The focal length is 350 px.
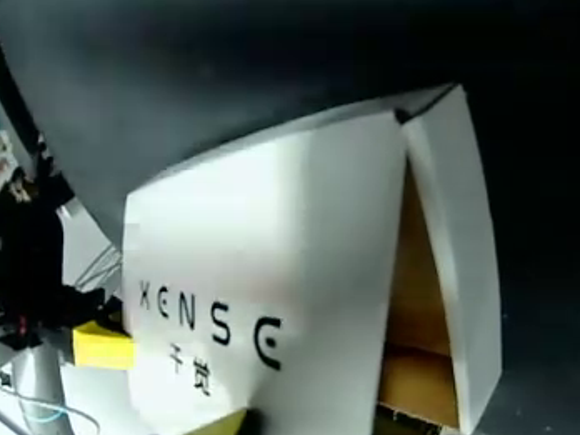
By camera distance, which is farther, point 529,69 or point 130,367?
point 130,367

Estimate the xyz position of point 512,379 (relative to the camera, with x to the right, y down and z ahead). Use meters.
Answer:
(0.115, 0.078, 0.138)

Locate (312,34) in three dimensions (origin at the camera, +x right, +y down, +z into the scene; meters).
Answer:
(0.007, -0.066, 0.112)

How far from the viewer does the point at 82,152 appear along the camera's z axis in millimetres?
412

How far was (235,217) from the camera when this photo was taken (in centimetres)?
12.2

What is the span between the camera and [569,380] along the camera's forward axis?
110 mm

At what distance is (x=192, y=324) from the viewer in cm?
14.2

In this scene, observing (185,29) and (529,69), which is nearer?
(529,69)

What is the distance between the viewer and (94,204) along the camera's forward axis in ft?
1.81

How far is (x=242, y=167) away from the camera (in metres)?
0.12

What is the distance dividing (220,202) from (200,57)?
80 millimetres

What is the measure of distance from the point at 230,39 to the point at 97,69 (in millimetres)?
170

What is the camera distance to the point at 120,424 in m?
2.41

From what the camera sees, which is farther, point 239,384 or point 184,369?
point 184,369

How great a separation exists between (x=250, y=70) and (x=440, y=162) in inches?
3.90

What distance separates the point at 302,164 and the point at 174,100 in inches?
5.21

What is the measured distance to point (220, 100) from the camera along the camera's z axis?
0.17 meters
